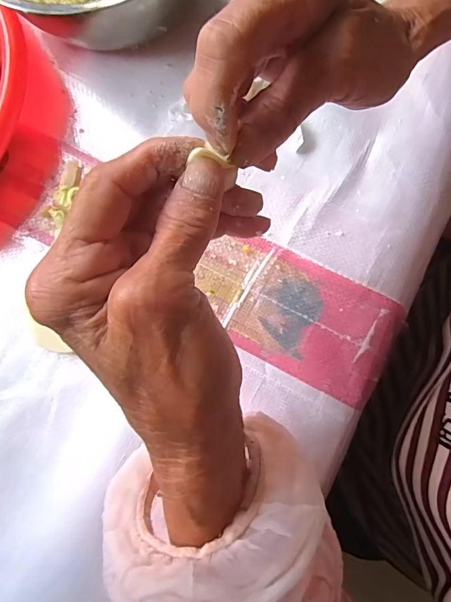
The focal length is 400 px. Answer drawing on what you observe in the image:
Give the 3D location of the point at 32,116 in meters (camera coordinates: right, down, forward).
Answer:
(-0.155, -0.152, 0.317)

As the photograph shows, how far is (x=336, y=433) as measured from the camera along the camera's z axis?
25.9cm

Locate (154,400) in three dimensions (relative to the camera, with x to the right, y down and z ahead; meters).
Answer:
(-0.022, 0.031, 0.142)

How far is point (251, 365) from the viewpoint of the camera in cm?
27.0

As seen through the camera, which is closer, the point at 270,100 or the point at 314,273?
the point at 270,100

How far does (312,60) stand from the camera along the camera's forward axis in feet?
0.425

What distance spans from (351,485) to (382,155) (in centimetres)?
33.2

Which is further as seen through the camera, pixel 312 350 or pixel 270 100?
pixel 312 350

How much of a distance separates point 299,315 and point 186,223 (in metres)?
0.141

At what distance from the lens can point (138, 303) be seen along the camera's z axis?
0.130 meters

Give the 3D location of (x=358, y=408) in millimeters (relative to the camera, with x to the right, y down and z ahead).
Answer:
(87, 66, 261)

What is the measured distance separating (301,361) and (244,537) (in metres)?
0.117

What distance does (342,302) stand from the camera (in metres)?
0.264

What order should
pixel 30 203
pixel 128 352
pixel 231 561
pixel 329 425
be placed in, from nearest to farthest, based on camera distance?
pixel 128 352 < pixel 231 561 < pixel 329 425 < pixel 30 203

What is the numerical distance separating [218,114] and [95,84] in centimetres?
23.6

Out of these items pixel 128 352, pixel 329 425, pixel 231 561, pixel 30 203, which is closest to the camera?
pixel 128 352

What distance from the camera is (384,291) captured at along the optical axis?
0.259 metres

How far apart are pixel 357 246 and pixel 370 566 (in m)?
0.388

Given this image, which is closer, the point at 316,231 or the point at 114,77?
the point at 316,231

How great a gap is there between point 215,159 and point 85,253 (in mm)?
58

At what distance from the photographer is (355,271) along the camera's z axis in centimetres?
26.2

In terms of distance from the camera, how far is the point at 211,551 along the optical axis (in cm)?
16.4

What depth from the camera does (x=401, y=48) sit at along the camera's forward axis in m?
0.148
